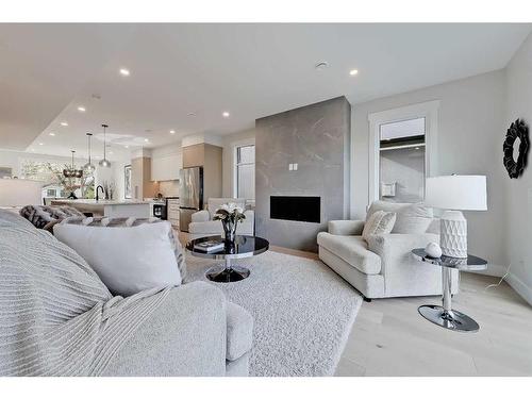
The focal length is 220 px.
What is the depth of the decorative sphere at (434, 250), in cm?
179.3
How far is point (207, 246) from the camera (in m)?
2.41
